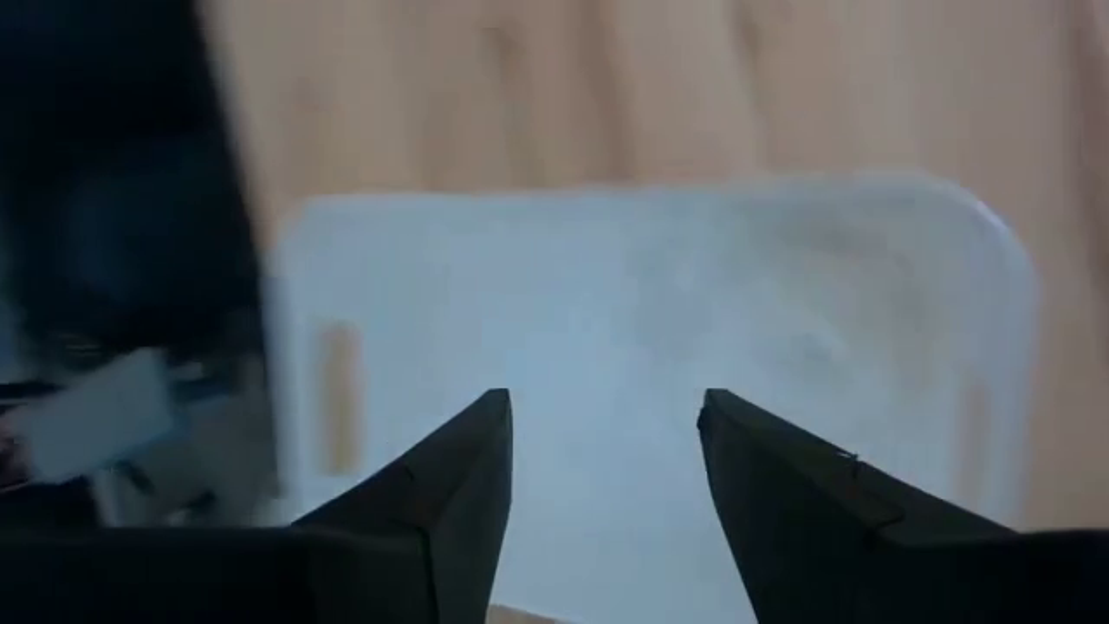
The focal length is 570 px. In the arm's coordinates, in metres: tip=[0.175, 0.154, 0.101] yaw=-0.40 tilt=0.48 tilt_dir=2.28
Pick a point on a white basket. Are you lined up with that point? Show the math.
White basket: at (659, 330)
Going straight down, the gripper lands at: (715, 327)
Offset right in the picture: about -0.022 m
Offset up in the picture: about -0.003 m
Picture right, in the arm's axes = (cos(yaw), sin(yaw)) = (cos(-0.40), sin(-0.40)) = (0.921, -0.389)
Picture up, in the arm's axes = (-sin(yaw), cos(yaw)) = (0.389, 0.921)
Move = offset right * picture right + offset up * picture up = -0.022 * (0.921, -0.389) + (-0.003) * (0.389, 0.921) = (-0.021, 0.006) m
Goal = tip + move = (0.175, 0.154) + (-0.021, 0.006) = (0.154, 0.160) m
Length of the move = sqrt((-0.021)^2 + 0.006^2) = 0.022 m
Lined up (within 0.02 m)? 0.022 >= 0.02, so no
